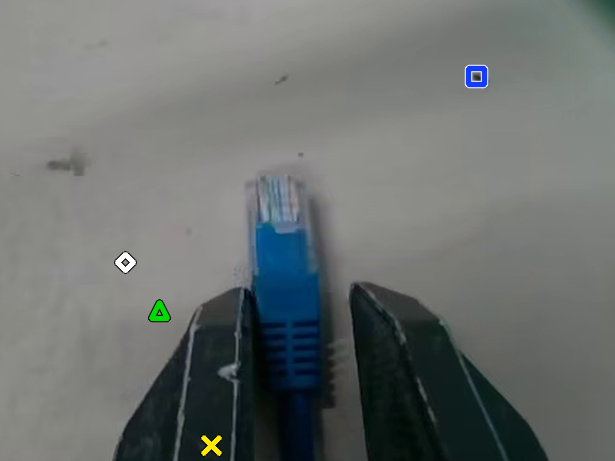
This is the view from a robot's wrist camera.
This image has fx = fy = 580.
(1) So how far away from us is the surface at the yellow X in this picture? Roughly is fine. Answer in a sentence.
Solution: From where the picture was taken, the surface at the yellow X is about 6 cm away.
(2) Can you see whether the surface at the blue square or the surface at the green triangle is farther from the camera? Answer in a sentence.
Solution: For the surface at the blue square versus the surface at the green triangle, the deeper object is the surface at the blue square.
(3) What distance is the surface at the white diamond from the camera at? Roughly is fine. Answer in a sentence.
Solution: The surface at the white diamond lies at roughly 10 cm from the camera.
